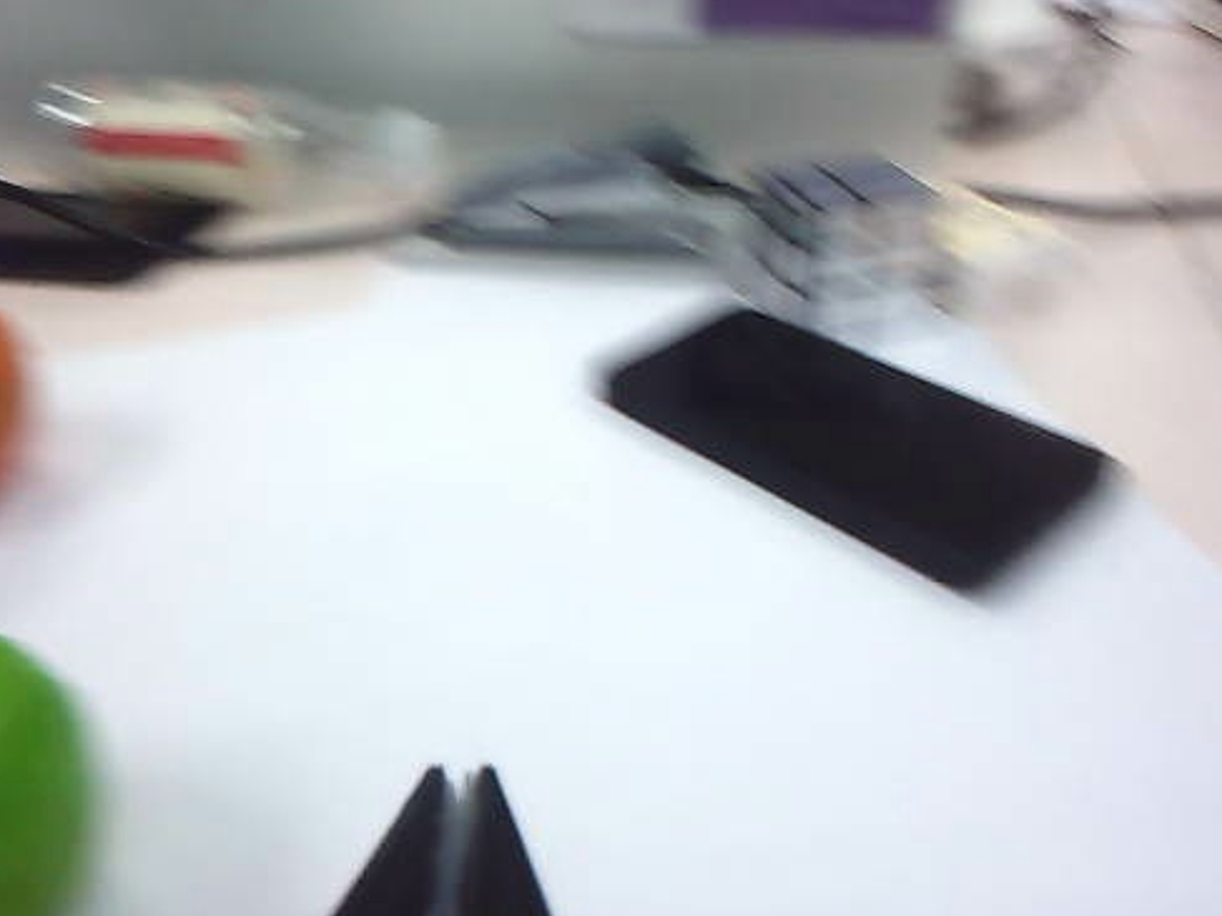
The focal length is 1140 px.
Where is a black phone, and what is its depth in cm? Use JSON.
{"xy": [927, 473], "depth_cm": 35.9}
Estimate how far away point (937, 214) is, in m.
0.43
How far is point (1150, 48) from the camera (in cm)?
76.9
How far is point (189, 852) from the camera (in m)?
0.27
